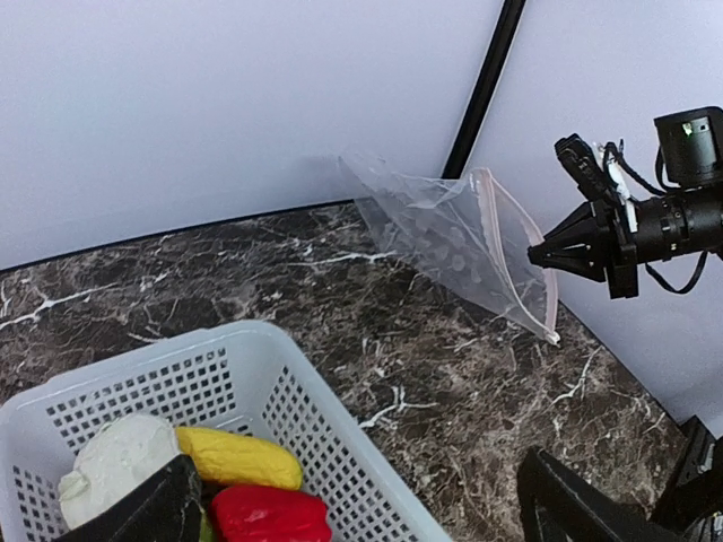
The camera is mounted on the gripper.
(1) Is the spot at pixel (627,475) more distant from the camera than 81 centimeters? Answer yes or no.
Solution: No.
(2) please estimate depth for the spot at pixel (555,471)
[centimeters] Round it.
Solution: The spot at pixel (555,471) sits about 7 centimeters away.
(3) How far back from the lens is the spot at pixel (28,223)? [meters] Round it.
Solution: Its depth is about 0.41 meters.
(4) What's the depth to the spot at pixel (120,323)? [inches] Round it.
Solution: It's 16 inches away.
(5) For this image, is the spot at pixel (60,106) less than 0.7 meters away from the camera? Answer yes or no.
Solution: Yes.
